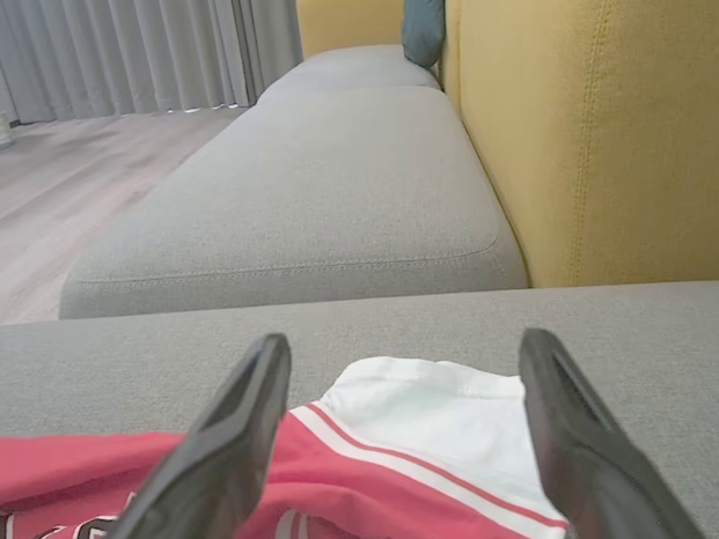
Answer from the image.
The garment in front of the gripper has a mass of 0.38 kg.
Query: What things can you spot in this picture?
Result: A sofa, a garment, a dark teal pillow, curtains, a floor and two gripper fingers.
Query: depth check: the spot at column 26, row 169 vs the spot at column 687, row 43, which is farther
Return JSON.
Result: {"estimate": "spot at column 26, row 169"}
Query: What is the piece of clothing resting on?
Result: The red and white garment is lying on the grey sofa seat.
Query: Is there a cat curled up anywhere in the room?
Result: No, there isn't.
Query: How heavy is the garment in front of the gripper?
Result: 0.38 kg
Query: Need the farther of the spot at column 334, row 124 and the point seen at column 442, row 420 from the camera. Return JSON.
Result: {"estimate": "spot at column 334, row 124"}
Query: Work out whether the spot at column 111, row 489 or the spot at column 614, row 216 is the more distant one. Return JSON.
Result: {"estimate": "spot at column 614, row 216"}
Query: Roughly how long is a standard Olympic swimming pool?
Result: 50 metres
